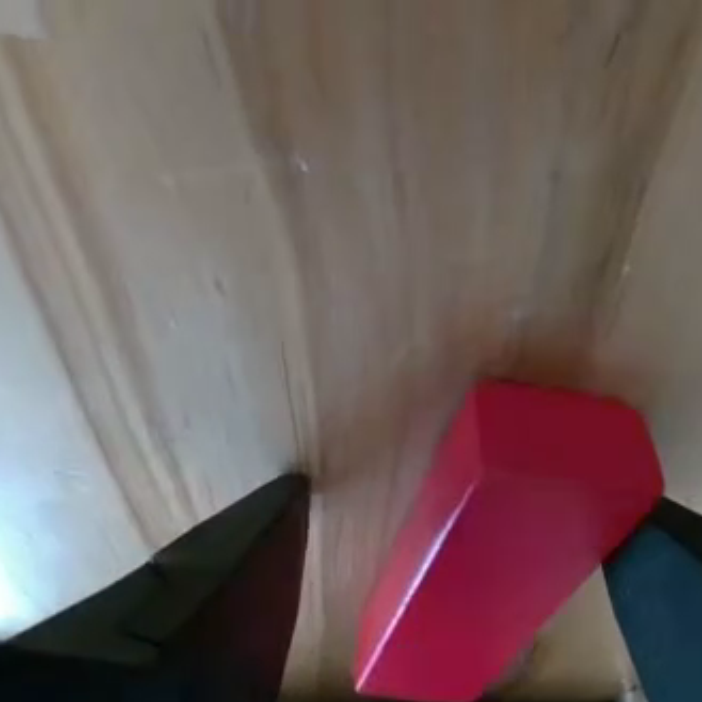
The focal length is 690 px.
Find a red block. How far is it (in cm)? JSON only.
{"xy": [540, 489], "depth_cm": 8.6}
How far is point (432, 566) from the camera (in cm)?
9.8
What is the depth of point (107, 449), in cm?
10.2
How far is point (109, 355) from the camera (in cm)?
8.8
